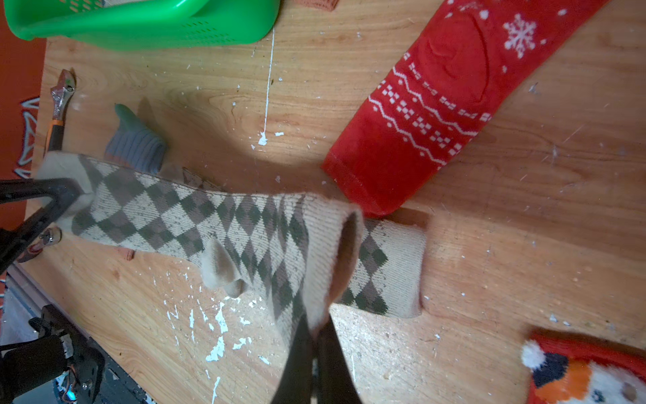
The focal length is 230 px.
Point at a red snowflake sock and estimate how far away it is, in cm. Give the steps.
Position in the image: (436, 104)
Opposite edges: (417, 38), (494, 114)
Size in pixels = √((494 - 417)² + (114 - 38)²) = 108 px
True size ≈ 7.9 cm
Distance = focal length · true size / size in pixels = 230 · 7.9 / 108 = 16.8 cm
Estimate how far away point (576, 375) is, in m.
0.135
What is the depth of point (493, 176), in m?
0.163
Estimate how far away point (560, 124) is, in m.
0.150
